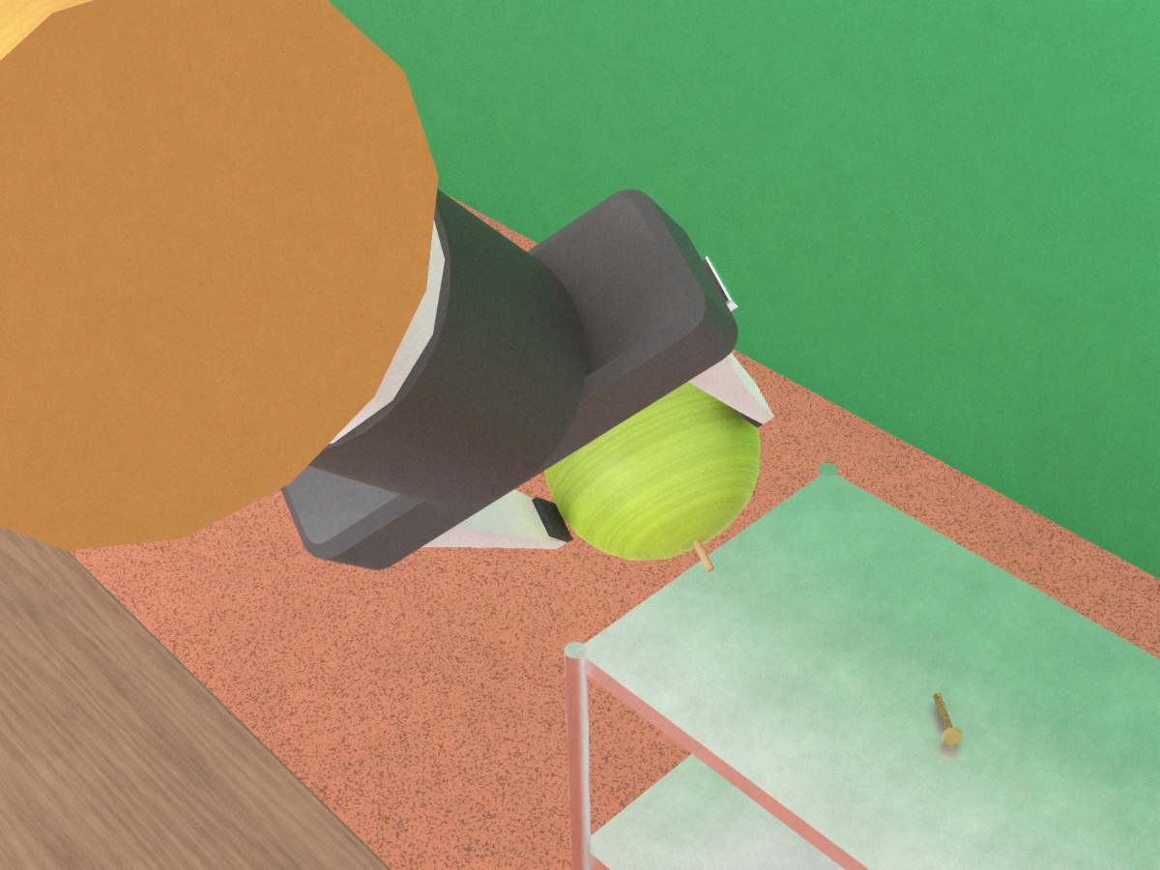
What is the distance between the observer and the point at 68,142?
18.1cm

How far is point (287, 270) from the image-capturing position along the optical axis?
21.2 centimetres

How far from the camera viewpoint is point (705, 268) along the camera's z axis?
0.368 meters

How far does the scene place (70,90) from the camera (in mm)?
178

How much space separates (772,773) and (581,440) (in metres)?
0.753

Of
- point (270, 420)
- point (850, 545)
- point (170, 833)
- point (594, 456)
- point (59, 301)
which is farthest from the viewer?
point (850, 545)

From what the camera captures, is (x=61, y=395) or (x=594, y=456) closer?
(x=61, y=395)

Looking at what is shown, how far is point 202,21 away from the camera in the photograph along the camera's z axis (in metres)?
0.186

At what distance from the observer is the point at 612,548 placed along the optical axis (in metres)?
0.467

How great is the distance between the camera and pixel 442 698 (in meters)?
2.110

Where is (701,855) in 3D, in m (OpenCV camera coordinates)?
(0.104, 0.359, 1.305)

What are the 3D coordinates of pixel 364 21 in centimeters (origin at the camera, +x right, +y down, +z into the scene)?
(-44.2, -84.9, 314.3)

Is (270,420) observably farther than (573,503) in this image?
No

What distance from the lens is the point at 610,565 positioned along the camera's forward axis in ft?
7.593

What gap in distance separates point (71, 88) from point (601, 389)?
183mm

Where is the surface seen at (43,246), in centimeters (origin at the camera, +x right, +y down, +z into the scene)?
(-6.5, -2.3, 18.6)

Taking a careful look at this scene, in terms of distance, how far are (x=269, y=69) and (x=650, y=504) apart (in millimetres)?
269

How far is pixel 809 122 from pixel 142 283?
7.427 feet

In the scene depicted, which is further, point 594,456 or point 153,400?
point 594,456

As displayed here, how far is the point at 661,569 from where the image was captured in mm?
2304

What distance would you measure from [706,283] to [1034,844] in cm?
78.6

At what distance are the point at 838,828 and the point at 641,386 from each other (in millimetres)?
750

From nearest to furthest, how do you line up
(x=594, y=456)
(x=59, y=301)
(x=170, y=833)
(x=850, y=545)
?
(x=59, y=301) → (x=594, y=456) → (x=170, y=833) → (x=850, y=545)
